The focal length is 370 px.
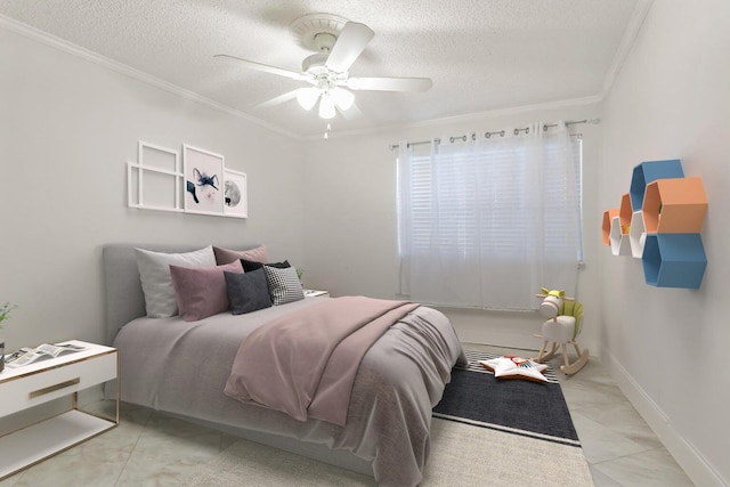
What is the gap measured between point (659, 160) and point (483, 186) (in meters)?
1.97

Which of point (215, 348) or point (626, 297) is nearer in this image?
point (215, 348)

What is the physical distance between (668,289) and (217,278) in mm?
2762

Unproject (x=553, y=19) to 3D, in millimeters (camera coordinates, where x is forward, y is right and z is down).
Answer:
(2326, 1180, -1397)

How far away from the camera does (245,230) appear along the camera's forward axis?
4.03 m

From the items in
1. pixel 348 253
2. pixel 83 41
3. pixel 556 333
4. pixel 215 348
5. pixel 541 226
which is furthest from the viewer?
pixel 348 253

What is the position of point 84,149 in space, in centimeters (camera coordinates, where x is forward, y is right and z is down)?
(262, -197, -66)

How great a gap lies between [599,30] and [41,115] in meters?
3.66

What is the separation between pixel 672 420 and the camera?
1.89 metres

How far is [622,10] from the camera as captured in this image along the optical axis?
7.31 feet

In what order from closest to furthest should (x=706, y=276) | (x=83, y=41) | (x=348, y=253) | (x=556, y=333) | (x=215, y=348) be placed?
1. (x=706, y=276)
2. (x=215, y=348)
3. (x=83, y=41)
4. (x=556, y=333)
5. (x=348, y=253)

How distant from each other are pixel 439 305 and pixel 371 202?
1.47 m

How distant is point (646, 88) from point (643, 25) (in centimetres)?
38

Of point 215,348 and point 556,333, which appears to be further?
point 556,333

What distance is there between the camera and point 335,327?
6.88 ft

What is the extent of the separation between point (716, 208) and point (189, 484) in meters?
2.56

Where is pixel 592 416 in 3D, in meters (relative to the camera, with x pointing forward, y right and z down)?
(2.35, 1.44, 1.09)

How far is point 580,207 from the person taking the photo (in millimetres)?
3615

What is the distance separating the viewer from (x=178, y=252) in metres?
3.14

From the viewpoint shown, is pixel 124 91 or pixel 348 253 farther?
pixel 348 253

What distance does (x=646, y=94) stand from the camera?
89.6 inches

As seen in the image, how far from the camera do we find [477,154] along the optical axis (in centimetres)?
396

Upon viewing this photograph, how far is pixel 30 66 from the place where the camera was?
2357 mm
